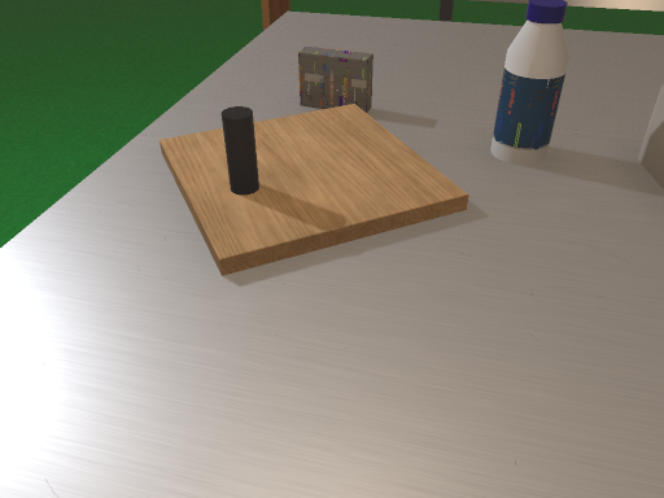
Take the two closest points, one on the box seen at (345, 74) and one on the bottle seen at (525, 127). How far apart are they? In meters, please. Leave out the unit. 0.138
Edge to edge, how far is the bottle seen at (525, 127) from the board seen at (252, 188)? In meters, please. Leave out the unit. 0.076
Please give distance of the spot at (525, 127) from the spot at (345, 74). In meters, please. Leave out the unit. 0.194
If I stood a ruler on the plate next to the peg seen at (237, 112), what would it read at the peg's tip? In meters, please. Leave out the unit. 0.064
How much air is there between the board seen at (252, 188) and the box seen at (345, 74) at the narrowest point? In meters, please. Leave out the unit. 0.007
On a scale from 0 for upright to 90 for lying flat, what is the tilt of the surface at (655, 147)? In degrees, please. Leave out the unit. 0
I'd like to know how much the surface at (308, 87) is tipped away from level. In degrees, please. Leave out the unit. 90
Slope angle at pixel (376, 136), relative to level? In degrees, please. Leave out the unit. 0
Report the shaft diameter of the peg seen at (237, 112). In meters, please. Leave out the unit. 0.023
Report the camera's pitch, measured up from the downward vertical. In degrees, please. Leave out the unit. 54
